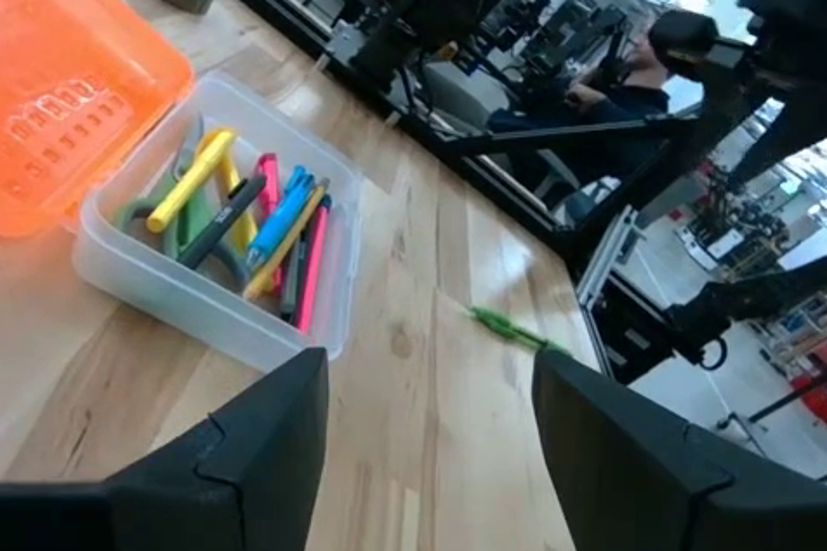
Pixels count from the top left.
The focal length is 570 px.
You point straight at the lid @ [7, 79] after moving 0.209 metres to the left and 0.056 metres up.
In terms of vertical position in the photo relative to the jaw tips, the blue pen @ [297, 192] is further up.
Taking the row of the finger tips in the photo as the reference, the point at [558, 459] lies below it.
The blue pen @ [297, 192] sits 0.283 metres from the gripper's fingertips.
